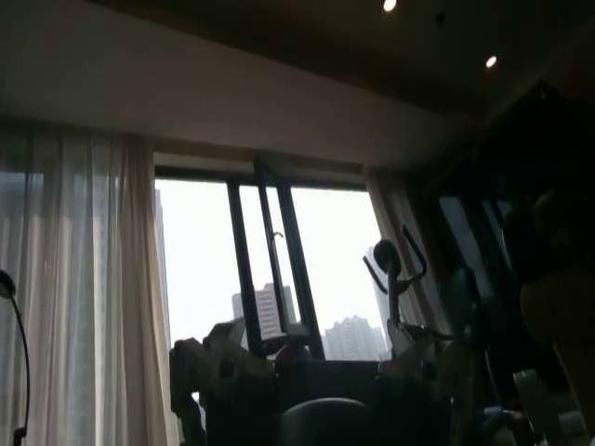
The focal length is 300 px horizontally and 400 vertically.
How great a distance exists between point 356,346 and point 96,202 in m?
2.49

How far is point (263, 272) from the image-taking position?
9.578 feet

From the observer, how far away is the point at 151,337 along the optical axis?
203.0cm

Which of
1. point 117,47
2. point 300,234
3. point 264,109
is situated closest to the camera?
point 117,47

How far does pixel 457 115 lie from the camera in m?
3.26

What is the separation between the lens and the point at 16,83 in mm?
1840

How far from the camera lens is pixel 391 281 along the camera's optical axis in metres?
2.37

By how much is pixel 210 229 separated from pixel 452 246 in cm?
286.4

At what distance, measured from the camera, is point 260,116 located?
8.391 feet

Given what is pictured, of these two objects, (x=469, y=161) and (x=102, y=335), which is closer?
(x=102, y=335)

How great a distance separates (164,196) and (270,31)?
1.43 meters

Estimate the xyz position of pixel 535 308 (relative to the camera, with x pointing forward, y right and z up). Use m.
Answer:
(1.304, 1.034, -0.268)

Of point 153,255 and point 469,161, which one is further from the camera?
point 469,161

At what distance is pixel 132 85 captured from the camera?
6.630ft

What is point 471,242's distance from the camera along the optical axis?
3.50m

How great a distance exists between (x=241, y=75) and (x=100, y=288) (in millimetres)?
1462

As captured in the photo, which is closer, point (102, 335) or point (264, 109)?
point (102, 335)

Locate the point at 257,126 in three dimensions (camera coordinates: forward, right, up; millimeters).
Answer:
(2652, -376, 663)

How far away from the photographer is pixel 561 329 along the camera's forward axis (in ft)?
4.14

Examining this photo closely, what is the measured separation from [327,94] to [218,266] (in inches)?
58.27

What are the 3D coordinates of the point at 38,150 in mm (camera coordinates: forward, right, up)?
(2146, -1862, 408)

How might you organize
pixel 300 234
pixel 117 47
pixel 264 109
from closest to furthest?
pixel 117 47 → pixel 264 109 → pixel 300 234

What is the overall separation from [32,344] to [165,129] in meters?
1.38
